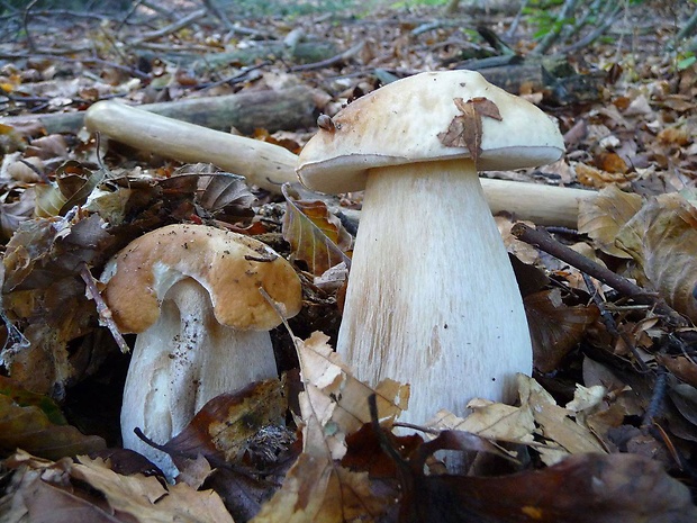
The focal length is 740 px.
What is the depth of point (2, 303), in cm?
31.6
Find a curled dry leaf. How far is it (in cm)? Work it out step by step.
Pixel: (531, 422)
Opposite edges: (438, 413), (594, 435)
Apparent size = sqrt((594 - 438)^2 + (435 - 413)^2) = 158 px
True size: about 6.0 cm
Distance = focal length * true size / apparent size = 740 * 6.0 / 158 = 28.1 cm
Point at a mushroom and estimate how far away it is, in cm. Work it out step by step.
Pixel: (432, 233)
Opposite edges: (425, 74), (438, 405)
Apparent size = sqrt((438 - 425)^2 + (405 - 74)^2) = 331 px
True size: about 13.8 cm
Distance = focal length * true size / apparent size = 740 * 13.8 / 331 = 30.9 cm
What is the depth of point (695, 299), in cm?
37.1
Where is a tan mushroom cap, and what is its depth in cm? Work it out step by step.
Pixel: (421, 127)
Opposite edges: (306, 145), (549, 118)
Apparent size = sqrt((549 - 306)^2 + (145 - 118)^2) = 244 px
True size: about 9.5 cm
Distance = focal length * true size / apparent size = 740 * 9.5 / 244 = 28.8 cm
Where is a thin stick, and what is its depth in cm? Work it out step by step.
Pixel: (596, 270)
Opposite edges: (515, 225), (686, 322)
Apparent size = sqrt((686 - 515)^2 + (322 - 225)^2) = 197 px
True size: about 9.4 cm
Distance = focal length * true size / apparent size = 740 * 9.4 / 197 = 35.3 cm
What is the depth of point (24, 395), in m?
0.318
